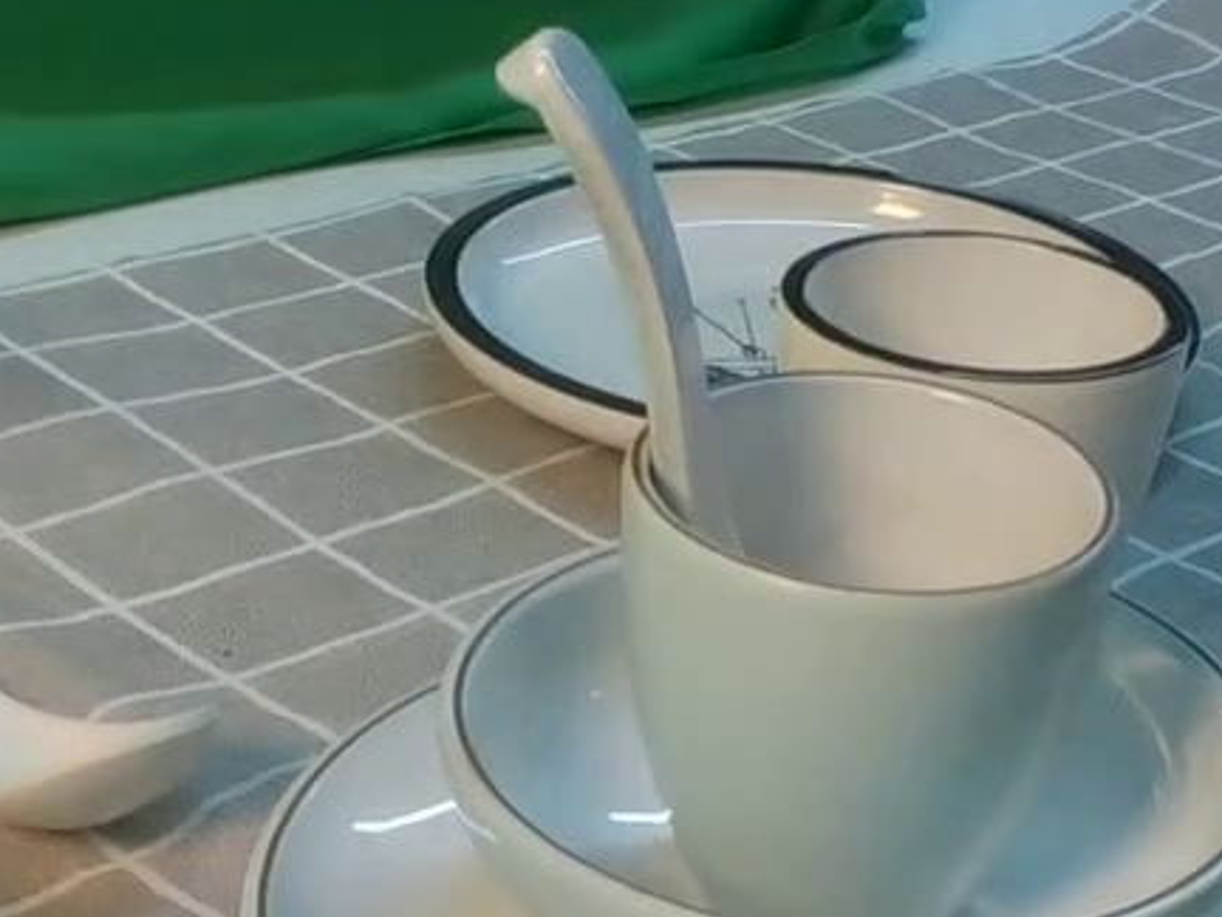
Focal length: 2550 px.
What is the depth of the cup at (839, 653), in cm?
37.0
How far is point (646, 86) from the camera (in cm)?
82.1
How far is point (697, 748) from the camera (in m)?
0.374
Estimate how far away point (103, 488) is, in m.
0.549
